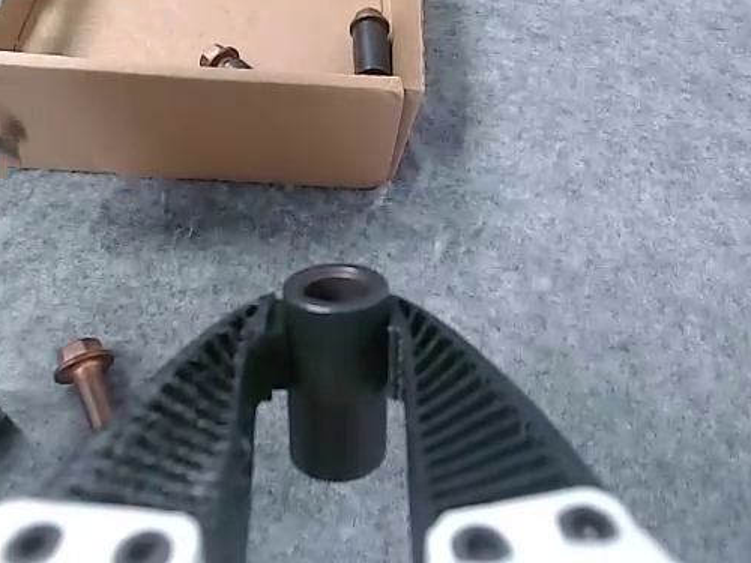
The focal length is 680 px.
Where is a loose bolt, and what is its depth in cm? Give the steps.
Pixel: (87, 377)
Edge pixels: (57, 381), (106, 384)
Size in pixels = √((106 - 57)² + (384 - 381)²) = 49 px
Real size ≈ 1.7 cm
Depth = focal length × real size / size in pixels = 680 × 1.7 / 49 = 23.6 cm
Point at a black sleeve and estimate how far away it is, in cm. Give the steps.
Pixel: (337, 371)
Edge pixels: (323, 480), (341, 263)
Size in pixels = √((341 - 323)² + (480 - 263)²) = 218 px
Real size ≈ 4.3 cm
Depth = focal length × real size / size in pixels = 680 × 4.3 / 218 = 13.4 cm
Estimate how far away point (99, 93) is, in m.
0.249
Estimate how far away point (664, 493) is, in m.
0.235
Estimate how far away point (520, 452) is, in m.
0.089
